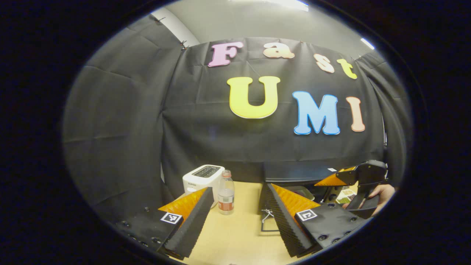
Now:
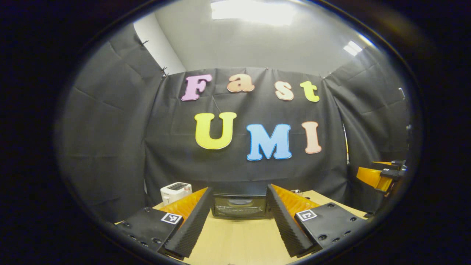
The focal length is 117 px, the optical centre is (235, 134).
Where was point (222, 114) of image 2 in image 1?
[262, 78]
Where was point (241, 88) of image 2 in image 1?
[279, 54]
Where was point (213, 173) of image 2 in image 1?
[253, 151]
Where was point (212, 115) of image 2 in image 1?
[249, 79]
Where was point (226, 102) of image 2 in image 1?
[265, 67]
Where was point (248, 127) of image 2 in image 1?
[295, 94]
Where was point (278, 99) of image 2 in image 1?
[321, 70]
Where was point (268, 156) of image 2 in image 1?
[317, 131]
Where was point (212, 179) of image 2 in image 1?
[252, 159]
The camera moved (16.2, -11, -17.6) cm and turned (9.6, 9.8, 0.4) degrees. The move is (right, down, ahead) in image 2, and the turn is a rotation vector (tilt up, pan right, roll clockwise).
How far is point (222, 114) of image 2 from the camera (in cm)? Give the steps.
In image 1: (262, 78)
Lens distortion: too large to triangulate
Depth by eye ≈ 96.1 cm
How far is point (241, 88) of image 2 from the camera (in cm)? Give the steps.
In image 1: (279, 54)
Lens distortion: too large to triangulate
Depth by eye ≈ 101.7 cm
